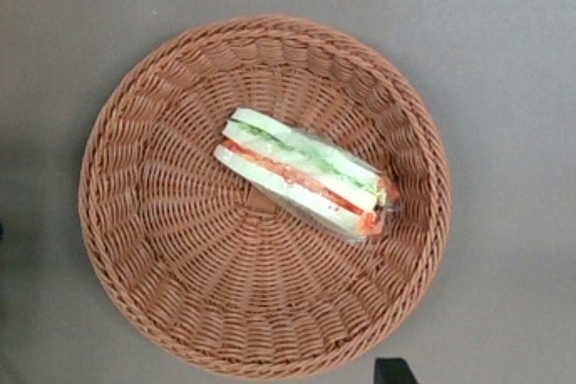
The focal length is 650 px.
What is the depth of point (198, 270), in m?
0.566
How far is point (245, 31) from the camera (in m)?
0.495
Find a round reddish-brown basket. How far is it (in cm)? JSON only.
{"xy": [174, 274], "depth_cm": 56.6}
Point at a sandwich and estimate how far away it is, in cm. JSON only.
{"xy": [303, 173], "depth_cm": 46.7}
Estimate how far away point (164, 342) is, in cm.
53.3
